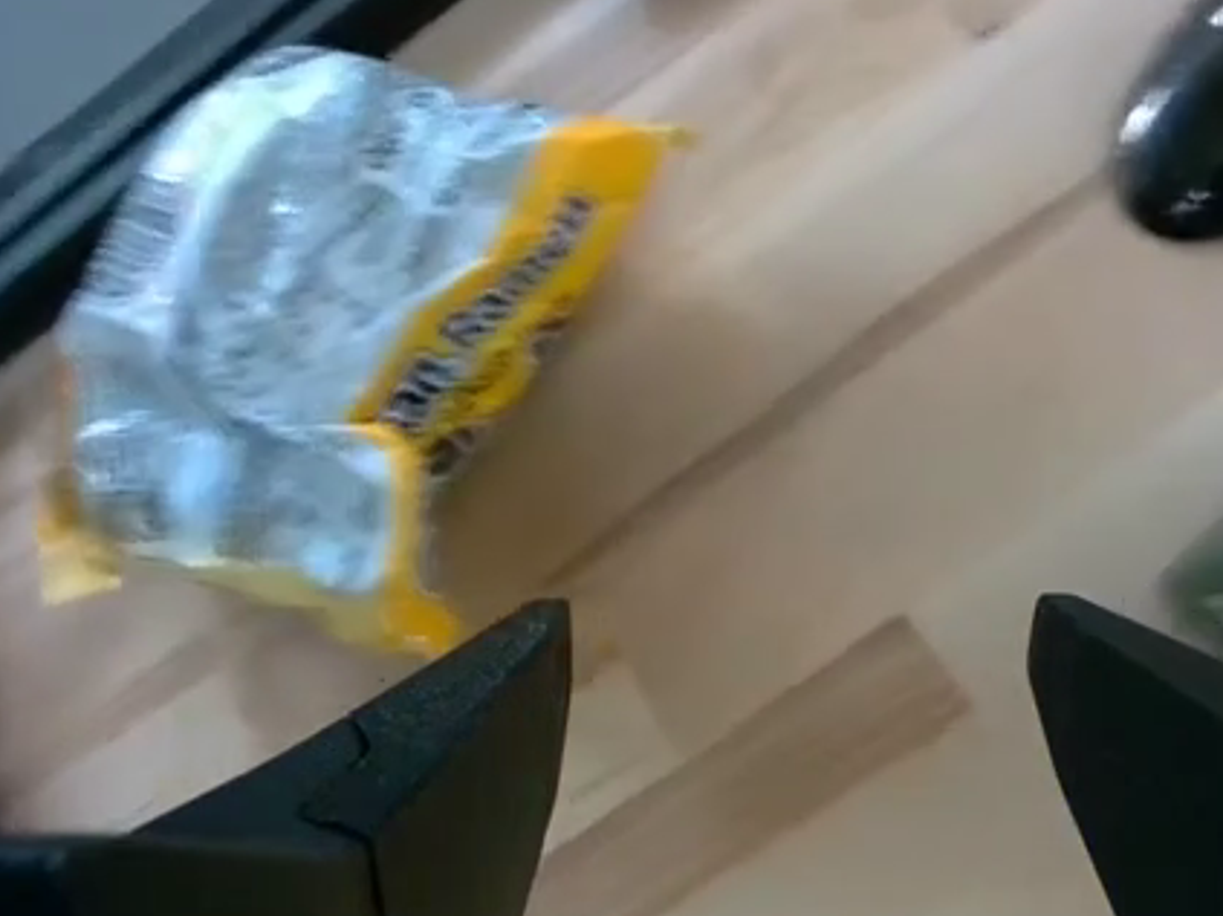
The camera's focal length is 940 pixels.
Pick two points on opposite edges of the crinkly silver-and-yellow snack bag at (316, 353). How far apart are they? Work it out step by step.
Physical span ~ 10.3 cm
Opposite edges: (214, 583), (436, 84)
Span in pixels = sqrt((436 - 214)**2 + (583 - 84)**2) = 546 px
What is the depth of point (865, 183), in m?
0.196
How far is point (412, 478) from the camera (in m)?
0.154
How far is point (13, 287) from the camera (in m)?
0.231
